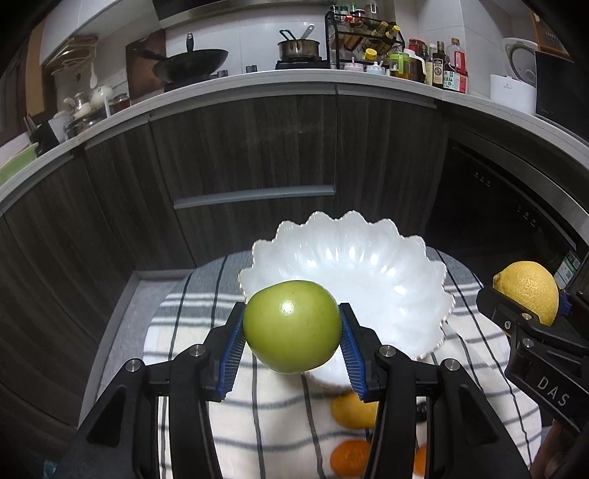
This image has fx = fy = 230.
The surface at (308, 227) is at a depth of 37.6 centimeters.
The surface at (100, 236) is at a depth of 71.0 centimeters.
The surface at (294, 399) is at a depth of 22.1 centimeters.
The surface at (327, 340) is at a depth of 9.0 centimeters.
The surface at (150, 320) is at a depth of 84.2 centimeters.
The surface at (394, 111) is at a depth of 55.9 centimeters.
